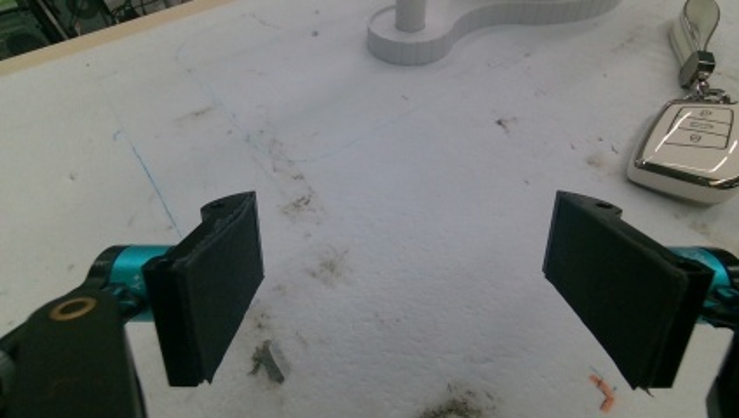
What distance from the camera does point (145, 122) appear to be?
0.736 ft

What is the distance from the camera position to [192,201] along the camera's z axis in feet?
0.61

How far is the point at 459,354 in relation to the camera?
137 mm

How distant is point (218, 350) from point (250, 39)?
26.0 centimetres

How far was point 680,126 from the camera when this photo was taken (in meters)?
0.18

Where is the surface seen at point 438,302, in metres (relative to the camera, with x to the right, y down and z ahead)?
(0.027, 0.037, 0.149)

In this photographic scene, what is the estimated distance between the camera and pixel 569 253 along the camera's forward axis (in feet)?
0.32

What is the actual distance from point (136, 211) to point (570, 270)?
18.7 centimetres

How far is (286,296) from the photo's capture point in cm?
15.3

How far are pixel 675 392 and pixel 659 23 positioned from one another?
0.27 meters

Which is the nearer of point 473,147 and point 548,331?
point 548,331

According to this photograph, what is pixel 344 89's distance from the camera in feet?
0.78

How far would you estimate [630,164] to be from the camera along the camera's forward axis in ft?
0.59

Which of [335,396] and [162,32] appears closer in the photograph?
[335,396]

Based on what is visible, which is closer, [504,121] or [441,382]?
[441,382]

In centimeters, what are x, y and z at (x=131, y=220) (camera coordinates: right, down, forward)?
(-11.4, 0.5, 18.0)

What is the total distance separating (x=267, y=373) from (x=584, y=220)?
0.11m

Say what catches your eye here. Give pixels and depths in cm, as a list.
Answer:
- key fob [691, 150]: 17.0 cm
